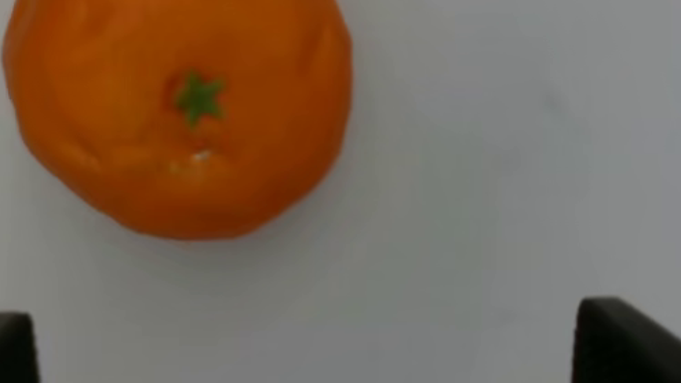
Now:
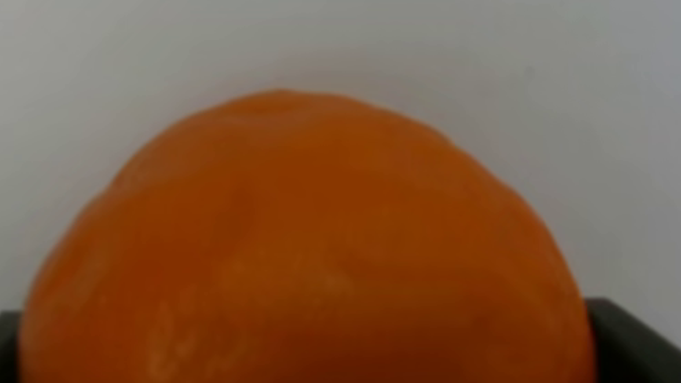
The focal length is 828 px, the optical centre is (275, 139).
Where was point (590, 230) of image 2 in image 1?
out of view
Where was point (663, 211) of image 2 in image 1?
out of view
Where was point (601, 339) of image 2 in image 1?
on the gripper
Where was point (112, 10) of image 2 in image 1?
out of view
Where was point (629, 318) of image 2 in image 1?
on the gripper
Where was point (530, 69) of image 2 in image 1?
out of view
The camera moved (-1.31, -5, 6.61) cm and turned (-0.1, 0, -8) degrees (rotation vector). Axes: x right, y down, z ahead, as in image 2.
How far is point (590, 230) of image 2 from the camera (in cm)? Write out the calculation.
Match in image 1: out of view, so can't triangulate
Estimated depth: about 14.1 cm
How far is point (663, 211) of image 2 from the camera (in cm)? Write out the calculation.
Match in image 1: out of view, so can't triangulate
Estimated depth: about 14.2 cm
